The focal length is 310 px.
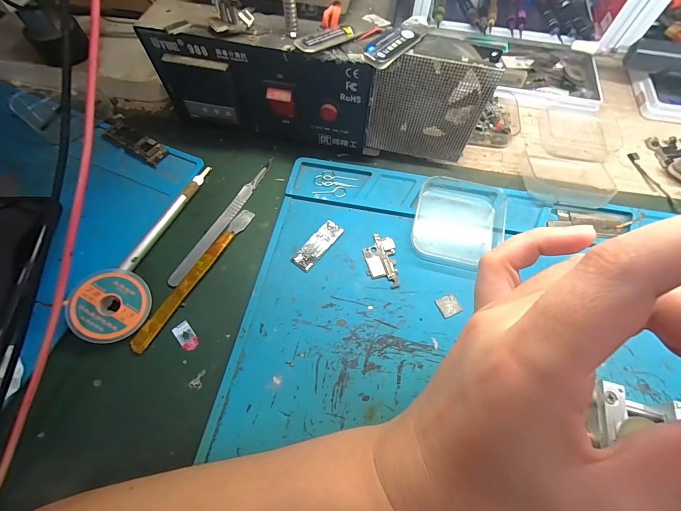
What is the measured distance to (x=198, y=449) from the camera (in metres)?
0.173

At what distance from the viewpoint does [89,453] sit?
17.9 cm

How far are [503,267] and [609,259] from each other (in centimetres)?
6.0

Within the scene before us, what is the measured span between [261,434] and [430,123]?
0.781 ft

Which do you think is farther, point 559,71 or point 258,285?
point 559,71

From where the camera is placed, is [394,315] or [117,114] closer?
[394,315]

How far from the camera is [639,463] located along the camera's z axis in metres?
0.094

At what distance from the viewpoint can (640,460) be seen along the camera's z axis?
94mm

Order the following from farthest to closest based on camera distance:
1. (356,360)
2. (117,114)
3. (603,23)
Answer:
(603,23)
(117,114)
(356,360)

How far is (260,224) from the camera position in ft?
0.792

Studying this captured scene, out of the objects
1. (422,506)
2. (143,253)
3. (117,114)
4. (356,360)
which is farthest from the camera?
(117,114)

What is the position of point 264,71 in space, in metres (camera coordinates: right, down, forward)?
(-0.052, -0.126, 0.216)

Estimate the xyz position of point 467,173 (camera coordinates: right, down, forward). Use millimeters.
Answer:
(109, -70, 270)

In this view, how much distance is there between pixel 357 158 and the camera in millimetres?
274

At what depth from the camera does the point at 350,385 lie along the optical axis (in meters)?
0.191

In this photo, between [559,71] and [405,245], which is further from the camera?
[559,71]

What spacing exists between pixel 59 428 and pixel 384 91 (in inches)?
11.45

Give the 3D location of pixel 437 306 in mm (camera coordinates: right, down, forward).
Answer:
(66, 34, 213)

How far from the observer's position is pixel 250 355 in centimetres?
19.7

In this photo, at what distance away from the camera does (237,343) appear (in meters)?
0.198

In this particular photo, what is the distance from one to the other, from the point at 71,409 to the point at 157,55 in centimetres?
23.4

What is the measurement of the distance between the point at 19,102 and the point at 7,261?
0.137 metres

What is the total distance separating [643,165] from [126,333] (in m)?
0.431
